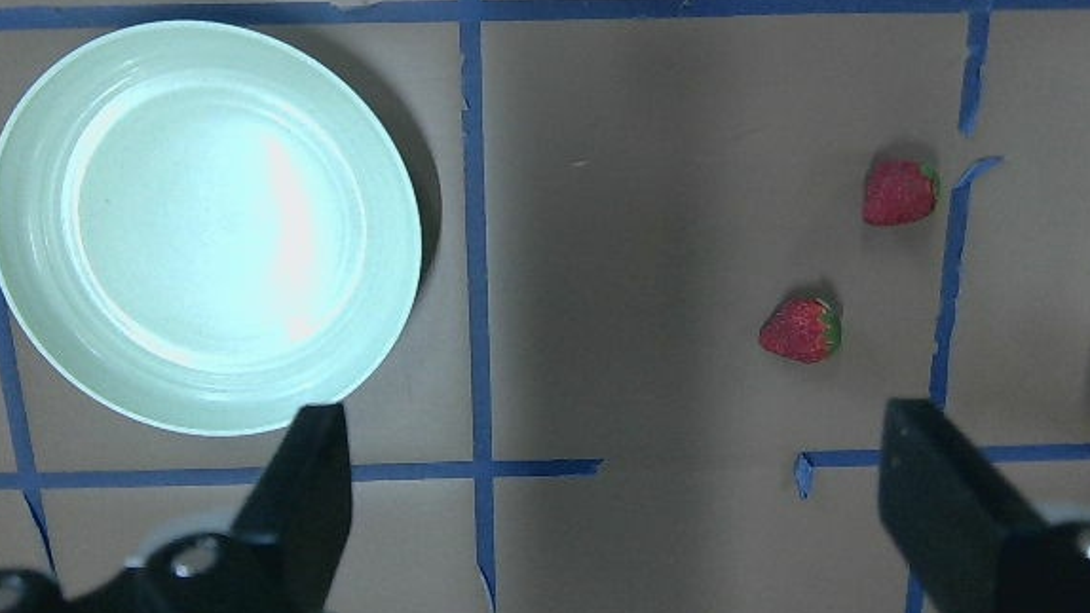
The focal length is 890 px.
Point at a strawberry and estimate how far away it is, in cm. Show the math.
Location: (802, 333)
Endpoints: (762, 329), (840, 329)
Size in pixels = 840 − 762 = 78 px
True size ≈ 3.7 cm
Depth = focal length × true size ÷ size in pixels = 890 × 3.7 ÷ 78 = 42.2 cm
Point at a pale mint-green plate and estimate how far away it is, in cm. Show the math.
Location: (202, 215)
Endpoints: (203, 23), (203, 433)
Size in pixels = 433 − 23 = 410 px
True size ≈ 20.0 cm
Depth = focal length × true size ÷ size in pixels = 890 × 20.0 ÷ 410 = 43.4 cm
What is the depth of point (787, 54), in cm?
42.3
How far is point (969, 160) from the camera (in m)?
0.439
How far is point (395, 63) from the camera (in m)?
0.419
